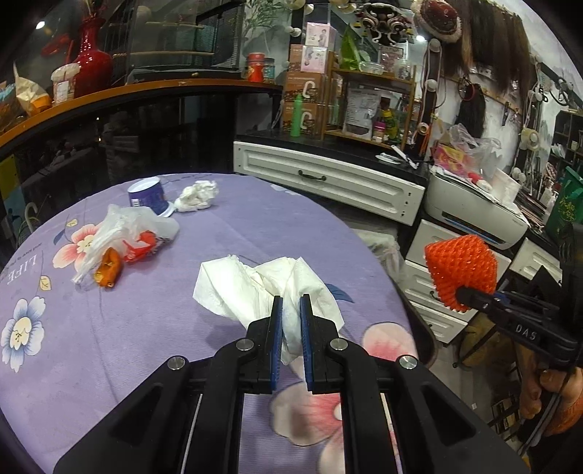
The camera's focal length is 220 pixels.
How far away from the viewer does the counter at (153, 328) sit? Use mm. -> Roughly 179 millimeters.
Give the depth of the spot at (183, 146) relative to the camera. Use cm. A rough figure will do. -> Roughly 139 centimeters.
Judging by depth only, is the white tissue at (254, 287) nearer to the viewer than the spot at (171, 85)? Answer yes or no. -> Yes.
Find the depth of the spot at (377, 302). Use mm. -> Roughly 237 millimeters.
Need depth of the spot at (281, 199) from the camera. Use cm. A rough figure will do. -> Roughly 42 centimeters.
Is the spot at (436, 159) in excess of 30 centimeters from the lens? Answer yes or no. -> Yes.
